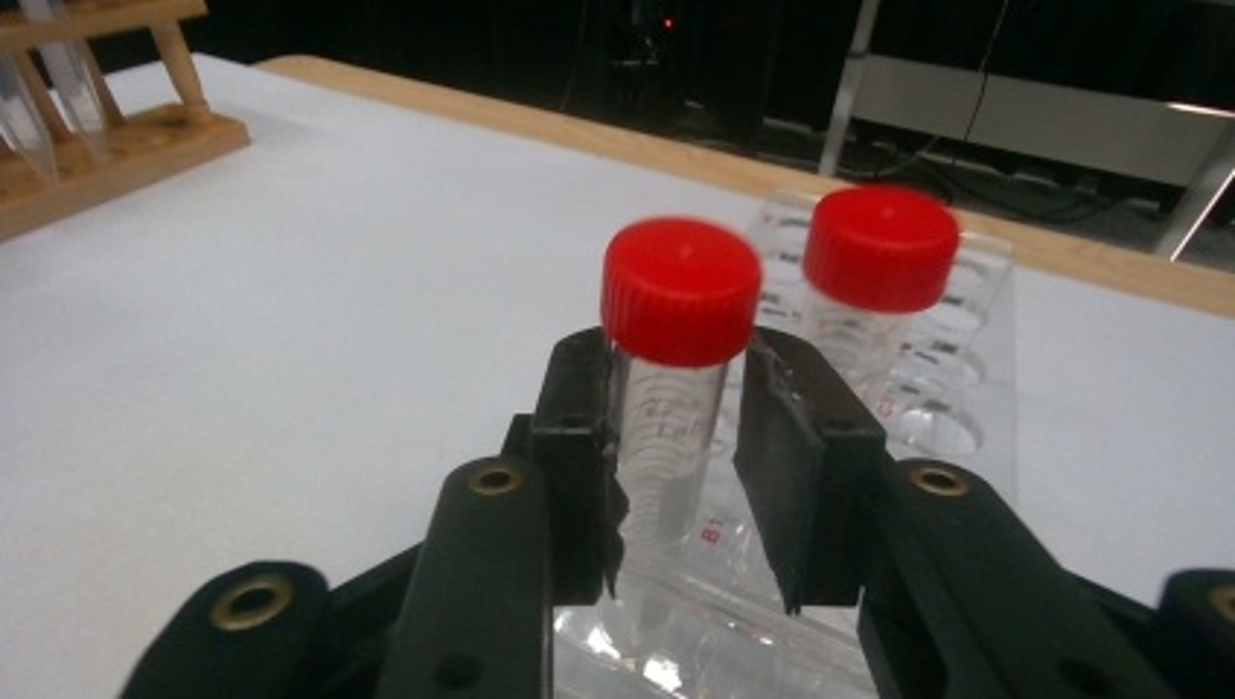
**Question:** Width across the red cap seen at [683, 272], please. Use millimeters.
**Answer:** 17 mm.

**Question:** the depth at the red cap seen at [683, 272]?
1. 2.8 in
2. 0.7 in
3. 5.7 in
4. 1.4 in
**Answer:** 1.

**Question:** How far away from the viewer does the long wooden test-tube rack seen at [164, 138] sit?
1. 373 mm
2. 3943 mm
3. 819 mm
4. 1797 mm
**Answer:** 1.

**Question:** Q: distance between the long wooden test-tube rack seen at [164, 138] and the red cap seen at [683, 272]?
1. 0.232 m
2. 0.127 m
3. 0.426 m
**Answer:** 3.

